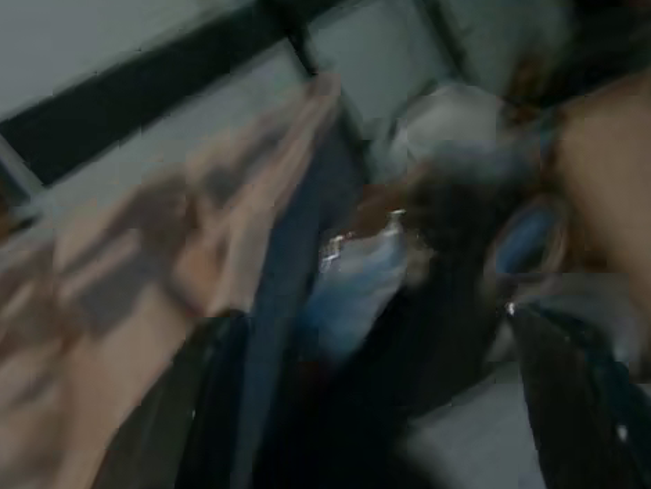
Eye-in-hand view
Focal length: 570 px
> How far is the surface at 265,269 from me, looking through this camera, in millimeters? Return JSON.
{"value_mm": 192}
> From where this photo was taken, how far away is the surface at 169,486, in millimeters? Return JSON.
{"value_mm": 67}
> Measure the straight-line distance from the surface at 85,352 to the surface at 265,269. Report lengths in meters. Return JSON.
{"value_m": 0.096}
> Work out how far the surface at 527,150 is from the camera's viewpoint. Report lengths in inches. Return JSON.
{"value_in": 13.4}
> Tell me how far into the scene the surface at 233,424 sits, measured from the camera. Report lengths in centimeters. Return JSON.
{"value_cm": 9.6}
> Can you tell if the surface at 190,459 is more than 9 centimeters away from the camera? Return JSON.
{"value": false}
